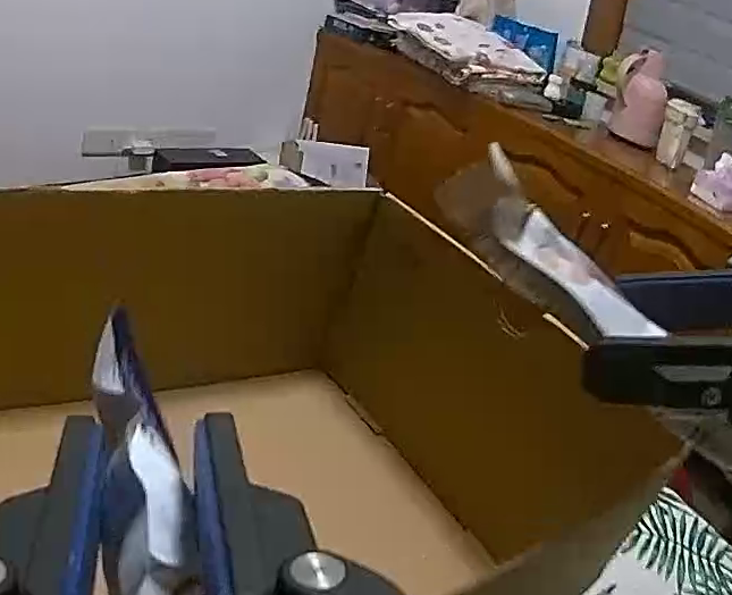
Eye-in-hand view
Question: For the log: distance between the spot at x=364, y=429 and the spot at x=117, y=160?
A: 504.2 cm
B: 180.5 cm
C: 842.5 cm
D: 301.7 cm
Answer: B

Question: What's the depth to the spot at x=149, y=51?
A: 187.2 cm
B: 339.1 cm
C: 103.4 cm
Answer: A

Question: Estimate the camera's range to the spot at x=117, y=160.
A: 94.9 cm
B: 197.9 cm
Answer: B

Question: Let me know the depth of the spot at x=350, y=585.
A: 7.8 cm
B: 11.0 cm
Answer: A

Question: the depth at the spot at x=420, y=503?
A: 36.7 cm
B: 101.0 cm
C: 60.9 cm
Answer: A

